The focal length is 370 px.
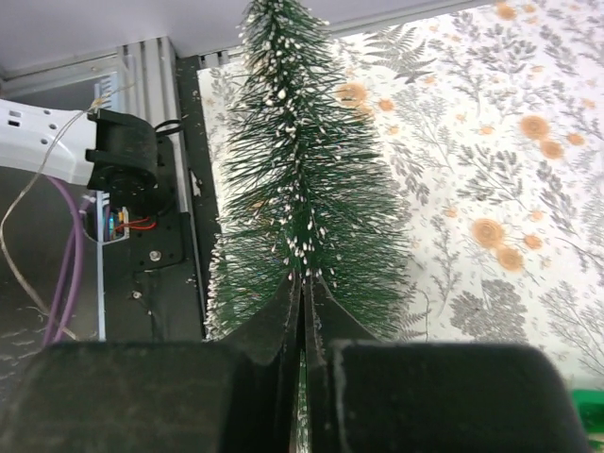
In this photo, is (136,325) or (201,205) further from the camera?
(201,205)

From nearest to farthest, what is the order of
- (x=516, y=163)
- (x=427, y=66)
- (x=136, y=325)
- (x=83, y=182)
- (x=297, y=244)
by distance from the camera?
1. (x=297, y=244)
2. (x=83, y=182)
3. (x=136, y=325)
4. (x=516, y=163)
5. (x=427, y=66)

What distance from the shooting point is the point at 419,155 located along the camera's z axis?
0.516m

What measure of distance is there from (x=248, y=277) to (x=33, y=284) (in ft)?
1.576

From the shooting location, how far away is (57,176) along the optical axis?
1.233 ft

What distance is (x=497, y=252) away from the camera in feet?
1.513

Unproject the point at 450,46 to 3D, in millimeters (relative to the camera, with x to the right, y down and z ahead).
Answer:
(230, -292, 581)

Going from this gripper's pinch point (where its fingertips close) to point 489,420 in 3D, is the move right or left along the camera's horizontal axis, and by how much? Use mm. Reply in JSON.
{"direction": "right", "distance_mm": 16}

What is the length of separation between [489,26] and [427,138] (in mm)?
242

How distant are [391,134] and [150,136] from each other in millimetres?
322

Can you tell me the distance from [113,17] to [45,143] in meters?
0.350

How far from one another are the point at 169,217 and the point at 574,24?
68.8 centimetres

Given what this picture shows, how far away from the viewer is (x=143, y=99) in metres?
0.587

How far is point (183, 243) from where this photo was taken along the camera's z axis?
488 mm

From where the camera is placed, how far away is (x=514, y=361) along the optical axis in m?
0.032

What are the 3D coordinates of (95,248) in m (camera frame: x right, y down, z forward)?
(-0.285, 0.025, 0.499)

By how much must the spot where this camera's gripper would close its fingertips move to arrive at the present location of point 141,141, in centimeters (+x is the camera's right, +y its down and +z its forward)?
(-18.0, -11.8, 25.6)

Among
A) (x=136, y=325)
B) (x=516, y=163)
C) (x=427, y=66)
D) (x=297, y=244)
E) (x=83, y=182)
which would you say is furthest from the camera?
(x=427, y=66)

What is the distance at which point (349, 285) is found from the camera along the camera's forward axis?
0.461 ft

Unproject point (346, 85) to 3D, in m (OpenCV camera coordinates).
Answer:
(0.063, -0.223, 0.567)

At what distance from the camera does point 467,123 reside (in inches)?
20.84

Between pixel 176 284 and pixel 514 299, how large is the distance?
1.368 ft

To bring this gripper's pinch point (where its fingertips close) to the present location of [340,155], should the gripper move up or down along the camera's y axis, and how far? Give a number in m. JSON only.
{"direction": "up", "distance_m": 0.048}

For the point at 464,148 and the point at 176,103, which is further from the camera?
the point at 176,103

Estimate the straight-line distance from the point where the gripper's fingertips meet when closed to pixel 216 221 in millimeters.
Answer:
380

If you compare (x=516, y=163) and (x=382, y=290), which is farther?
(x=516, y=163)

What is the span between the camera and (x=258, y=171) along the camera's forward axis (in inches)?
5.45
